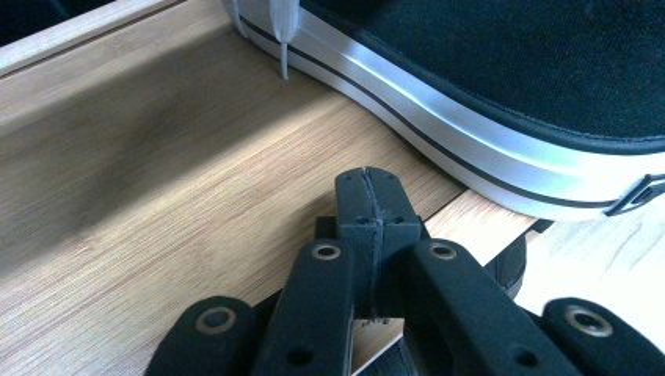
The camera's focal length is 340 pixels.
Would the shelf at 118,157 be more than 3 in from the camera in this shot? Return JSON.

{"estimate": true}

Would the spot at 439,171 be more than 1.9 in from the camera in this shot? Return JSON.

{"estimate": true}

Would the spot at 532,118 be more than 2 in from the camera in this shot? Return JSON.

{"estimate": true}

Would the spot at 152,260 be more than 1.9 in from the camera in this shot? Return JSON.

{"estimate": true}

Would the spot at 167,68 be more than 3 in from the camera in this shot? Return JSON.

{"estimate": true}

